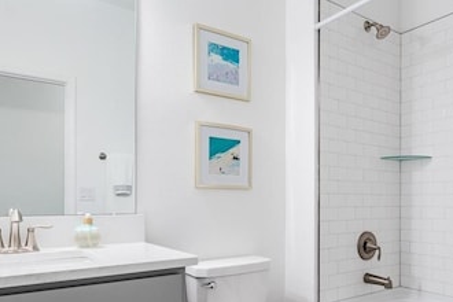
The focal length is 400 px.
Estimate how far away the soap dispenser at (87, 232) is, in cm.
165.4
